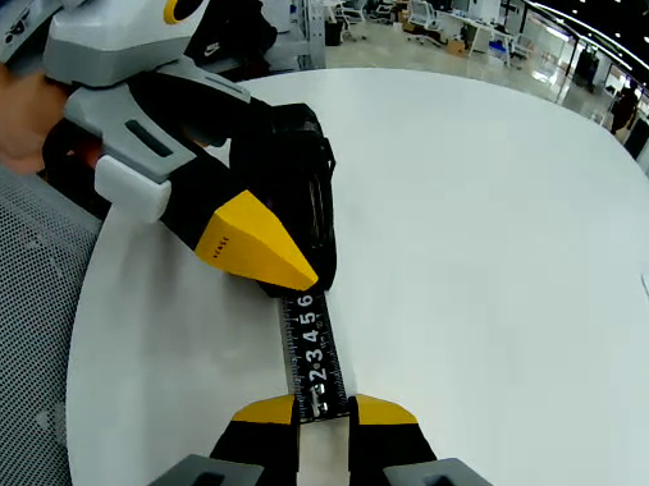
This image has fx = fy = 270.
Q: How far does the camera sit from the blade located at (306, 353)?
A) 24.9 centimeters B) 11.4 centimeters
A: B
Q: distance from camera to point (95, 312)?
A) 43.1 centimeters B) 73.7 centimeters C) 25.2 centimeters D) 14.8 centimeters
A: D
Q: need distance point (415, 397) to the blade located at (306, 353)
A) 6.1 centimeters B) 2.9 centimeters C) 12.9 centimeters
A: A
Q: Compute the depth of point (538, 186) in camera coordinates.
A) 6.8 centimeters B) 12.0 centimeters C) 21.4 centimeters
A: C
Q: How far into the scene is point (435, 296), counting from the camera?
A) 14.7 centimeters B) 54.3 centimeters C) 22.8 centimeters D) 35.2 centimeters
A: A
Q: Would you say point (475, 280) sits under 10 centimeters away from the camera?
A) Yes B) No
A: B
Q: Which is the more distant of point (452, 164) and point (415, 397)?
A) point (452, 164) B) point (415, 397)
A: A
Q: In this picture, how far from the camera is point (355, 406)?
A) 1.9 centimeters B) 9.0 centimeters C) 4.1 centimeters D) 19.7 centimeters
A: B
